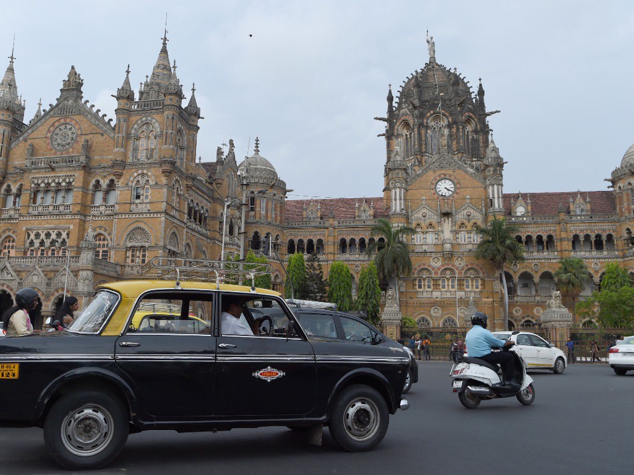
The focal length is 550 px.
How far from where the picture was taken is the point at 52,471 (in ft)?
18.2

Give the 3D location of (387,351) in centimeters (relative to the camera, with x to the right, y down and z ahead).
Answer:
(95, 154, 747)

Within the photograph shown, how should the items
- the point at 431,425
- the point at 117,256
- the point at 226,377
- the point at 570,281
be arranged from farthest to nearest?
the point at 570,281 → the point at 117,256 → the point at 431,425 → the point at 226,377

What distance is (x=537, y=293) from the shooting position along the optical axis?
179 ft

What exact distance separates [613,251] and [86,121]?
48.9m

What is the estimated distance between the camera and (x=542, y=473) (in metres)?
5.99

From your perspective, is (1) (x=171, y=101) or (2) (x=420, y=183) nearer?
(1) (x=171, y=101)

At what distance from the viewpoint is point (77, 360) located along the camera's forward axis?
573 centimetres

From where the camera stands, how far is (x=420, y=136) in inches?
2625

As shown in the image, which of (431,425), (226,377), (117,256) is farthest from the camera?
(117,256)

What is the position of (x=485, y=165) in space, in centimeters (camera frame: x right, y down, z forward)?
(1718, -734, 5711)

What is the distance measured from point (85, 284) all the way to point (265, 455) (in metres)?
31.5

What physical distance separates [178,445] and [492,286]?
49.4m

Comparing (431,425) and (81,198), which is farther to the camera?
(81,198)

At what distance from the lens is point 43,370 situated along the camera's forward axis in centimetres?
560

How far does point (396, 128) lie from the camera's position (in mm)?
68757

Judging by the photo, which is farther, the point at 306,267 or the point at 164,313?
the point at 306,267

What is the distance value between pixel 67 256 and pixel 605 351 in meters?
33.5

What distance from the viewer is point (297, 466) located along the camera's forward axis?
6125mm

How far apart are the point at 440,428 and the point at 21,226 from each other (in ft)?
135

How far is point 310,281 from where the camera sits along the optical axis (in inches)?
1921

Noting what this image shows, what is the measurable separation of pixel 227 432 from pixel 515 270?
5142cm

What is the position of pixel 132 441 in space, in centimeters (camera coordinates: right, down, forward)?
(-247, 274, 727)
